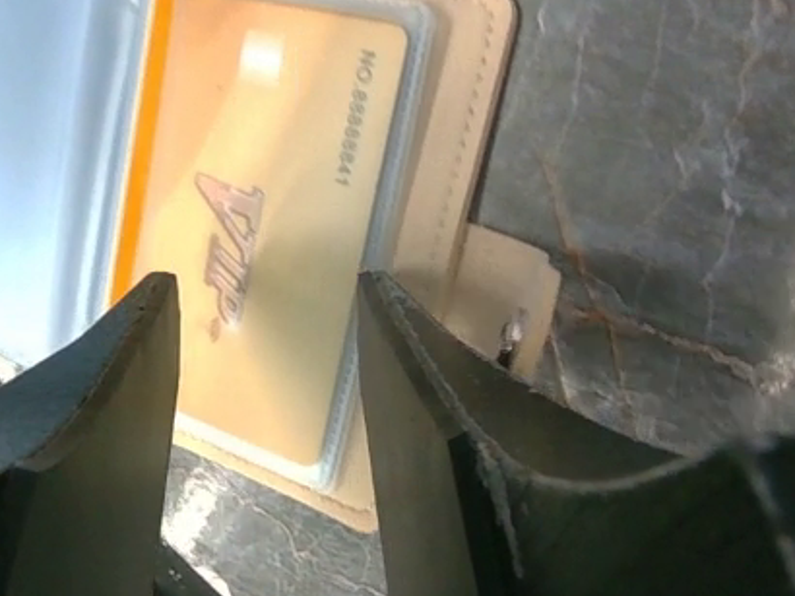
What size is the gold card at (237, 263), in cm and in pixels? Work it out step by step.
Physical span ≈ 8.5 cm
Edges: (208, 424), (284, 4)
Span in pixels = √((284 - 208)² + (424 - 4)²) = 427 px
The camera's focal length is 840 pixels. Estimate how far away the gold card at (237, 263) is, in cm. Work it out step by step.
Distance = focal length × physical span / span in pixels = 840 × 8.5 / 427 = 16.7 cm
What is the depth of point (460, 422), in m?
0.081
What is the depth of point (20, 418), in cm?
8.3
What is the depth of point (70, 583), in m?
0.070
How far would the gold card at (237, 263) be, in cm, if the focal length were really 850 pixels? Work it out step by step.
Distance = focal length × physical span / span in pixels = 850 × 8.5 / 427 = 16.9 cm
